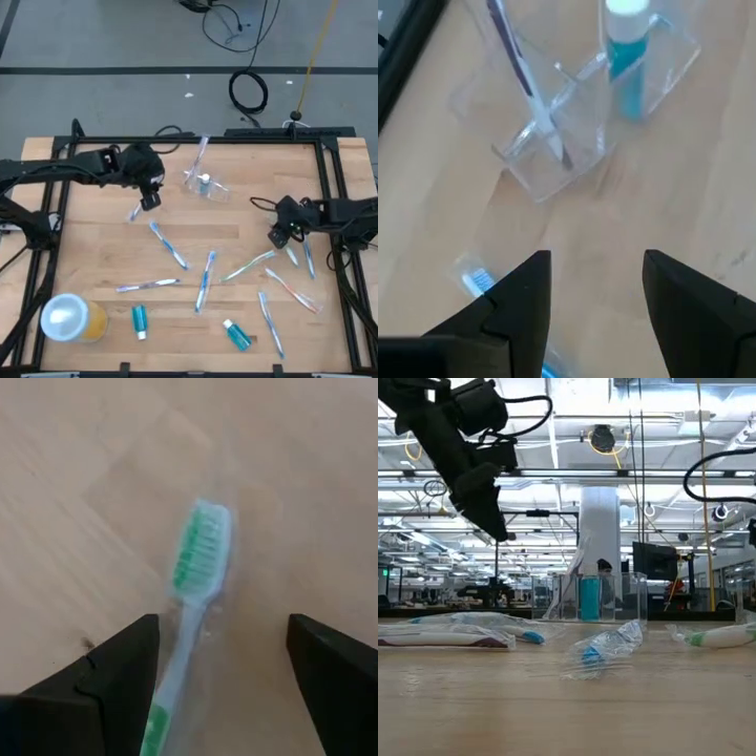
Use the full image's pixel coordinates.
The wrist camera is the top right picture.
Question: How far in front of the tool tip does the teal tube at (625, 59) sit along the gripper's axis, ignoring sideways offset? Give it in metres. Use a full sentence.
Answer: Counting only the direction the gripper points, the teal tube at (625, 59) is ahead of the jaw tips by 0.113 m.

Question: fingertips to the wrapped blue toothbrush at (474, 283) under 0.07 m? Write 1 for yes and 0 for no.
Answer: 0

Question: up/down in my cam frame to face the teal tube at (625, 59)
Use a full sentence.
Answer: Going by the hand-eye camera, the hand must shift toward the teal tube at (625, 59) up.

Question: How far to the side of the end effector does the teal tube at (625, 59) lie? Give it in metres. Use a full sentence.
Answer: Compared with the fingertips, the teal tube at (625, 59) sits off to the side by 0.024 m right.

